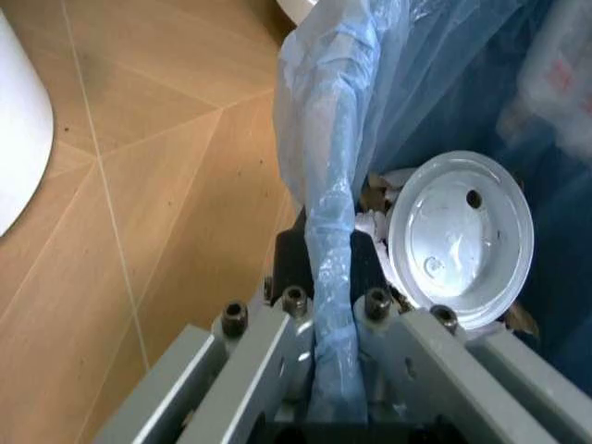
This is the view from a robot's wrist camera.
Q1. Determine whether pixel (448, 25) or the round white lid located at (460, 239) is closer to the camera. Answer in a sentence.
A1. Pixel (448, 25) sits closer.

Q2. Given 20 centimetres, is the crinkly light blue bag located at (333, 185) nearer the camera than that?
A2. yes

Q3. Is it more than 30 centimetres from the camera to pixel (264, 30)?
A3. yes

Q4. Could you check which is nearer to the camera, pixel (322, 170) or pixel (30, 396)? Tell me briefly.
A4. pixel (322, 170)

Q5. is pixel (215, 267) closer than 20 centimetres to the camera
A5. no

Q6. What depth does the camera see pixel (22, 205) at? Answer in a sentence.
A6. The depth is 40.2 centimetres.

